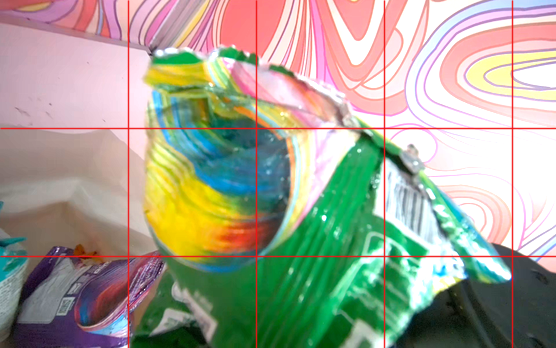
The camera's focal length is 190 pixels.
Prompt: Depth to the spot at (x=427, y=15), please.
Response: 37.8 cm.

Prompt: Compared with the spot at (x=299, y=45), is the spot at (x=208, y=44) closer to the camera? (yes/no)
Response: No.

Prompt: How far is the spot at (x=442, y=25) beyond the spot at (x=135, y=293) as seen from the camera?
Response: 19.9 cm.

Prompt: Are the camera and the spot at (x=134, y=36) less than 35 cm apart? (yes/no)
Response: No.

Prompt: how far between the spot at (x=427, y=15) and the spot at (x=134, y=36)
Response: 71.5 cm.

